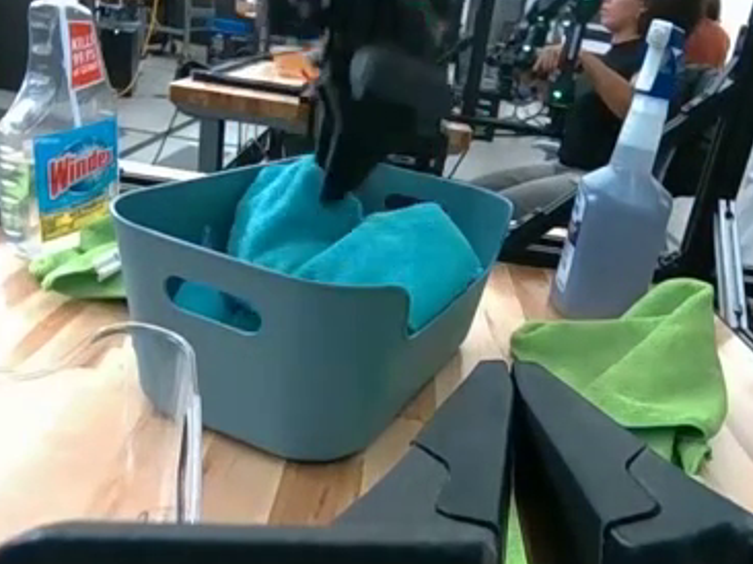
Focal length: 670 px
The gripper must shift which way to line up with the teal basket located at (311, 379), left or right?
left
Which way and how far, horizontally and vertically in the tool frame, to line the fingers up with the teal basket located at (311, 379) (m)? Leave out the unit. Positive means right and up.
[-0.090, -0.122]
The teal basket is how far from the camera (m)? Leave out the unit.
0.367
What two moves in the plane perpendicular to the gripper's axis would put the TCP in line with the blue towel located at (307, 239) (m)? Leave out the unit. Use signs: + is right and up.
[-0.108, -0.069]
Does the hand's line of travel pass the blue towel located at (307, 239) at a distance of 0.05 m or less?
No.
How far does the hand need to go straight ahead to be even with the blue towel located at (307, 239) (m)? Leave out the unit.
0.322
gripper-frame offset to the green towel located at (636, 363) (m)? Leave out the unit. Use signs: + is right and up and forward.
[+0.125, -0.174, +0.352]
